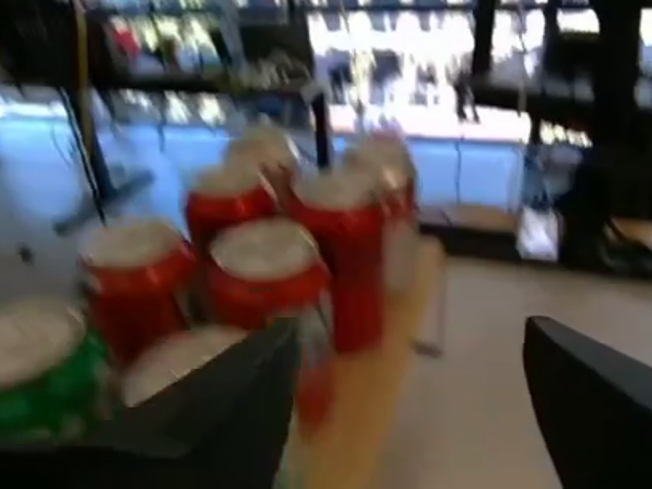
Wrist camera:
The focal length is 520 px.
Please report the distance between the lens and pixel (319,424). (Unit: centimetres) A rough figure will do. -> The depth is 32cm.
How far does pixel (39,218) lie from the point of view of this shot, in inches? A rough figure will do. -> 111in, roughly.
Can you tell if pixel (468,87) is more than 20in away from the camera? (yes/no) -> Yes
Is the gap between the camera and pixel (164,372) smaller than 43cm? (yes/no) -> Yes
